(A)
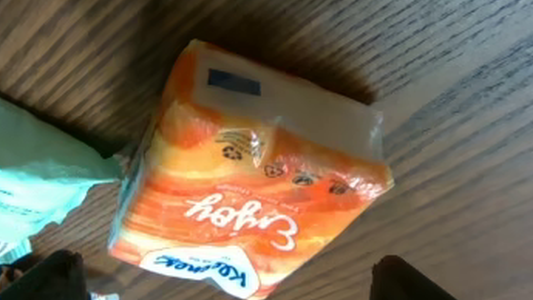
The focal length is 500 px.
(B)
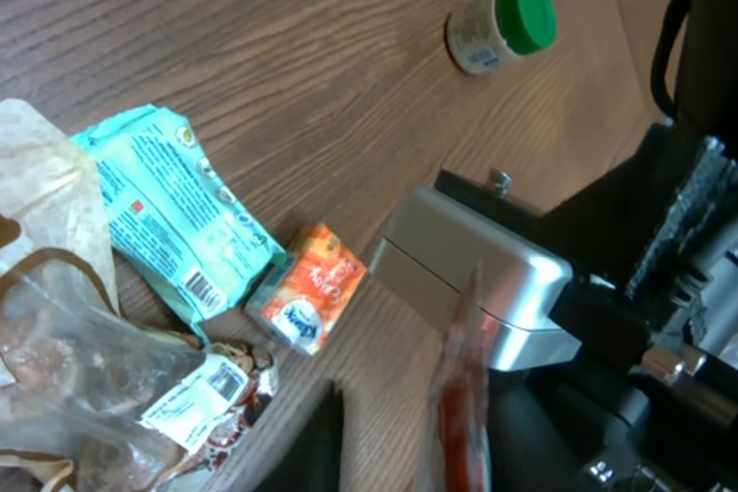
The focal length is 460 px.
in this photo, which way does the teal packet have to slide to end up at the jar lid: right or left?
right
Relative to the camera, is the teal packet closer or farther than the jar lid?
closer
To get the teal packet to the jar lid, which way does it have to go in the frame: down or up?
up
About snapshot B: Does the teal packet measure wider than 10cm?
no
